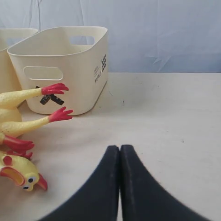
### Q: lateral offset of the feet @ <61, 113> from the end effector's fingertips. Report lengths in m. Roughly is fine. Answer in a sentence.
The side offset from the fingertips to the feet @ <61, 113> works out to 0.10 metres to the left.

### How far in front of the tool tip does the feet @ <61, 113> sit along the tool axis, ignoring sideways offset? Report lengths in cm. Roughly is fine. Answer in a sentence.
The remaining forward travel before the fingers are even with the feet @ <61, 113> is 27 centimetres.

